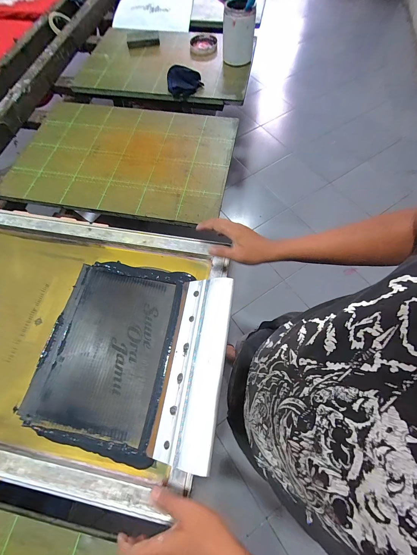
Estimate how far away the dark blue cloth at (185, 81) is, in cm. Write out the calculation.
Edges: (167, 83), (203, 83)
True span ≈ 12.1 cm
Span in the image = 203 − 167 = 36 px
Focal length ≈ 250 px
Depth = focal length × true span / span in the image = 250 × 12.1 / 36 = 84.0 cm
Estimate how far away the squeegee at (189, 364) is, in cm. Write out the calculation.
Edges: (213, 277), (182, 472)
True span ≈ 33.9 cm
Span in the image = √((213 − 182)² + (472 − 277)²) = 197 px
Depth = focal length × true span / span in the image = 250 × 33.9 / 197 = 43.0 cm
